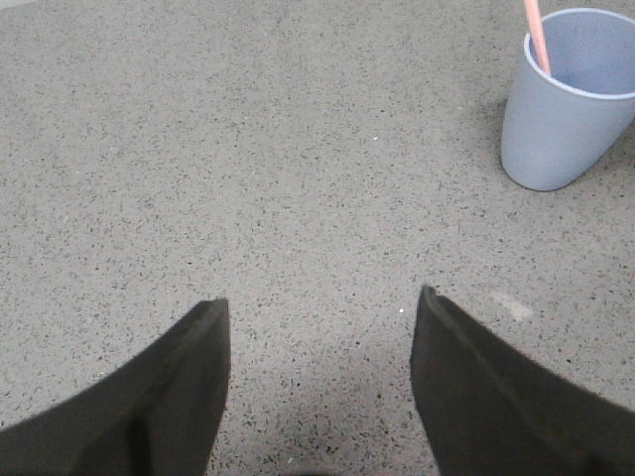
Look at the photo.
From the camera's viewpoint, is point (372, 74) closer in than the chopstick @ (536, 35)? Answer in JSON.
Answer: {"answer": false}
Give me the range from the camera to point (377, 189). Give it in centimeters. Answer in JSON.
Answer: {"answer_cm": 36.4}
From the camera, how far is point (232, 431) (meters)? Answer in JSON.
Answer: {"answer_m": 0.280}
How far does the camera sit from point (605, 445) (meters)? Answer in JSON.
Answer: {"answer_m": 0.061}
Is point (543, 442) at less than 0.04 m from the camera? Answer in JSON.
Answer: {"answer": false}
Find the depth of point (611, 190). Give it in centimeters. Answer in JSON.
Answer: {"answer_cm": 35.2}
